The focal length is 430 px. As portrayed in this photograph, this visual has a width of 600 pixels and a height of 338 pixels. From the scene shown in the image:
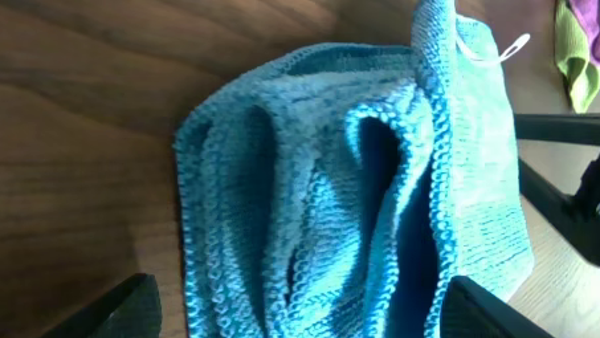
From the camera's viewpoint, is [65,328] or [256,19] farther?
[256,19]

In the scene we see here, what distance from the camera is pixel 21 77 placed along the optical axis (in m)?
0.085

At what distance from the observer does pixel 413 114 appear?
0.102 m

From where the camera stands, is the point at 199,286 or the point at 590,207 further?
the point at 590,207

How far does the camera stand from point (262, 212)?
10.9 centimetres

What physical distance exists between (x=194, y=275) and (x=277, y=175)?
3.8 cm

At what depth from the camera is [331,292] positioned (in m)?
0.113

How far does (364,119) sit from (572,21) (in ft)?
1.300

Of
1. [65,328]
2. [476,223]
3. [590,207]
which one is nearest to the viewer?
[65,328]

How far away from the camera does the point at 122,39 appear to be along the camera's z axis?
0.100 meters

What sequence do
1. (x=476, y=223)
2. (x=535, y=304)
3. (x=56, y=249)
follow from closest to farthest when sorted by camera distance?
(x=56, y=249)
(x=476, y=223)
(x=535, y=304)

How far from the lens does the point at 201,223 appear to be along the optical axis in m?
0.111

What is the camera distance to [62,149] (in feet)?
0.301

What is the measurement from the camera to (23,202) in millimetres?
87

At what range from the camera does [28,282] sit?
8.9cm

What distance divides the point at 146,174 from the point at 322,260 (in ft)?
0.158

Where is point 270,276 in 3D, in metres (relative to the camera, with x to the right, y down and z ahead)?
(-0.007, 0.025, 0.101)

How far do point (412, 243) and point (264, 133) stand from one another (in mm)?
46

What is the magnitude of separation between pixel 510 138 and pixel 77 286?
157 mm

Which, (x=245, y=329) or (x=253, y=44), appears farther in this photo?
(x=253, y=44)

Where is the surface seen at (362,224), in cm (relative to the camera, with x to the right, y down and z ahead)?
(1.6, 1.4, 11.2)

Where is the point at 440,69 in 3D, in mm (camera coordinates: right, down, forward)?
(37, -27, 113)

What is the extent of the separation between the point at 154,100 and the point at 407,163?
6.4 centimetres
